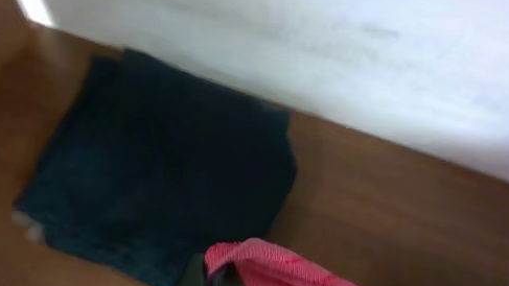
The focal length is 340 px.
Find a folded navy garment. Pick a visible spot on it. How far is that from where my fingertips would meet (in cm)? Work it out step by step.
Where the fingertips would meet: pixel (209, 270), depth ≈ 9.5 cm
Folded navy garment: pixel (161, 182), depth ≈ 39.1 cm
Ahead = object depth - fingertip depth = 39.1 - 9.5 = 29.6 cm
Right of the fingertips ≈ -5.8 cm
Down from the fingertips ≈ 0.3 cm
Total distance = √(ahead² + right² + down²) = √(29.6² + (-5.8)² + 0.3²) = 30.2 cm
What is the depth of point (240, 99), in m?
0.451
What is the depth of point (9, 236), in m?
0.413
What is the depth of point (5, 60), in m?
0.530
